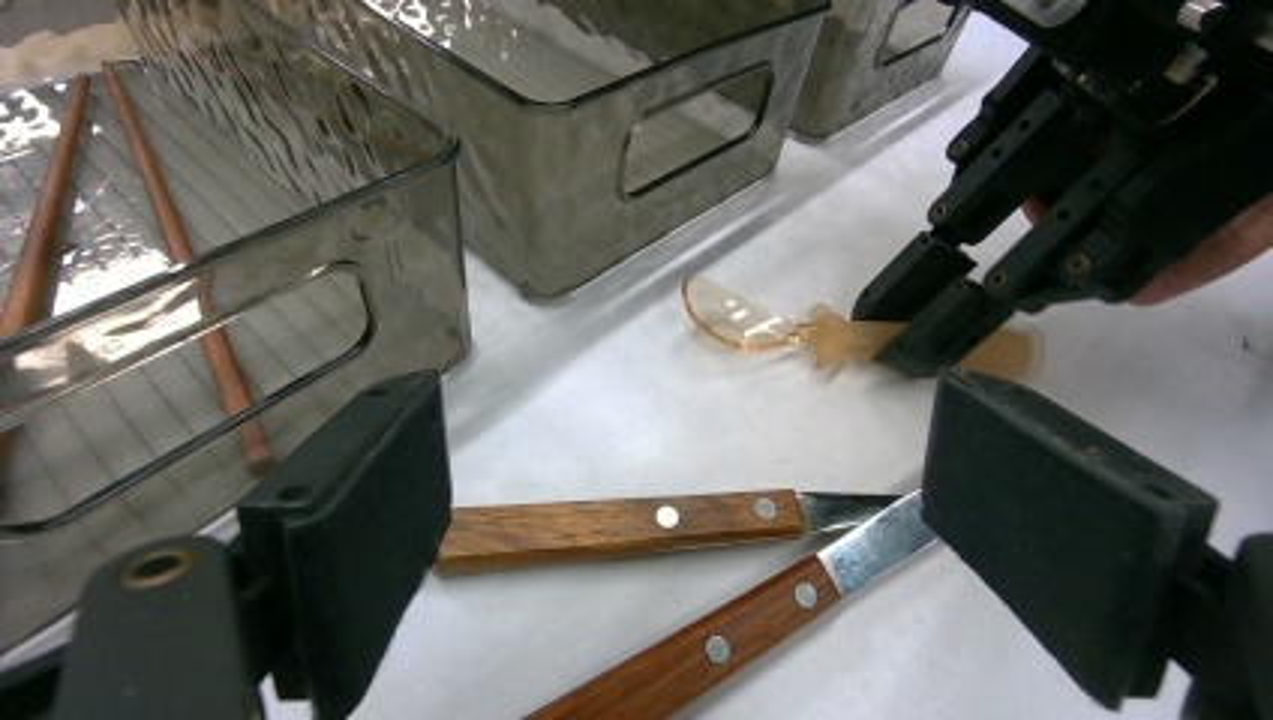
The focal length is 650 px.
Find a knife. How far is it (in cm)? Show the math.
Pixel: (616, 529)
Endpoints: (662, 500), (666, 551)
Size in pixels = sqrt((666 - 662)^2 + (551 - 500)^2) = 51 px
True size ≈ 1.3 cm
Distance from the camera = focal length * true size / size in pixels = 650 * 1.3 / 51 = 16.6 cm
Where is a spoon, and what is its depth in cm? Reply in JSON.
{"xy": [743, 319], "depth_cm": 24.2}
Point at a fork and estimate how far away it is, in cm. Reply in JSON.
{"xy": [707, 643], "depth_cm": 15.1}
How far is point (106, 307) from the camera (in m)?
0.116
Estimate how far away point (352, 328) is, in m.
0.215
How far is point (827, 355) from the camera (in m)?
0.230
